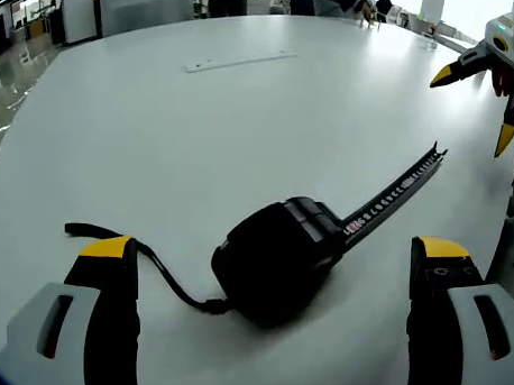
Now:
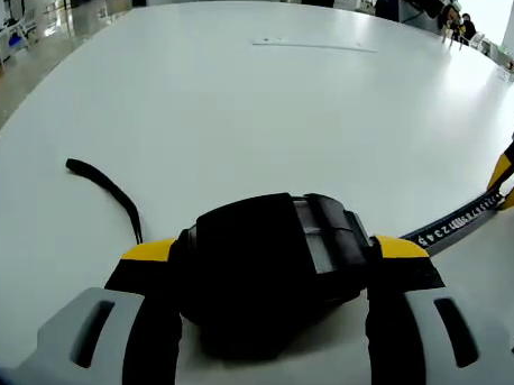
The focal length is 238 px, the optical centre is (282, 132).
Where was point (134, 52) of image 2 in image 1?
[80, 101]
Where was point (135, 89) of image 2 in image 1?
[97, 140]
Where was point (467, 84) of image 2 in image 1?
[390, 63]
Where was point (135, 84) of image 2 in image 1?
[95, 135]
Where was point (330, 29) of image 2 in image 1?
[254, 39]
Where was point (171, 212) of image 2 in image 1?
[179, 242]
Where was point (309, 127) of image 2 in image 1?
[262, 140]
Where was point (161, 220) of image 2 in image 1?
[174, 251]
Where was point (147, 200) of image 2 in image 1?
[153, 240]
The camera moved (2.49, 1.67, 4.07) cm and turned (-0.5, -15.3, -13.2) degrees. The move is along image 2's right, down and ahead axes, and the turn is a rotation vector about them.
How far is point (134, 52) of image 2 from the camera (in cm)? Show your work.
Same point in image 1: (80, 101)
Lens distortion: too large to triangulate
Depth by eye ≈ 38.9 cm
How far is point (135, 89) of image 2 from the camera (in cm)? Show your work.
Same point in image 1: (97, 140)
Lens distortion: too large to triangulate
Depth by eye ≈ 28.3 cm
